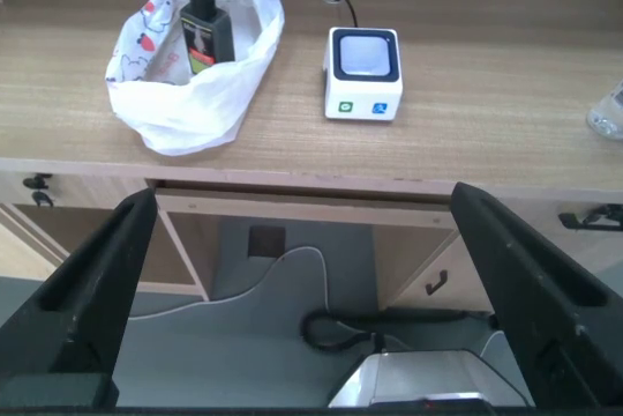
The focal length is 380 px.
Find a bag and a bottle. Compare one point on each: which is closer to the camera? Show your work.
Bag: pixel (180, 108), depth ≈ 43.0 cm
Bottle: pixel (205, 19), depth ≈ 47.4 cm
Depths: 43.0 < 47.4
Closer to the camera: bag
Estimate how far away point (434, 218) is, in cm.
59.0
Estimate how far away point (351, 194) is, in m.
0.568
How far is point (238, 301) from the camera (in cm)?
113.0
